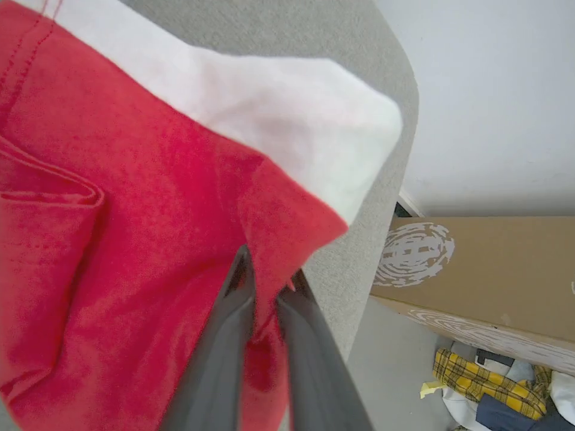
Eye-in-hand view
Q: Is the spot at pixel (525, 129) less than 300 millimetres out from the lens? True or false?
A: false
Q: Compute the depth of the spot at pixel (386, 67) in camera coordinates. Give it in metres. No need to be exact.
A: 0.35 metres
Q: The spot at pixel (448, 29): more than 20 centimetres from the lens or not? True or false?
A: true
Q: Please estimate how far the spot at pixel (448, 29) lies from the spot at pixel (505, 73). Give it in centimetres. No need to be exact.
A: 11 centimetres
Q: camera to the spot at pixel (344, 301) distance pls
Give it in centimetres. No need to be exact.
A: 28 centimetres
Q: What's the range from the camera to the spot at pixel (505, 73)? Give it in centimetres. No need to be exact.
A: 45 centimetres
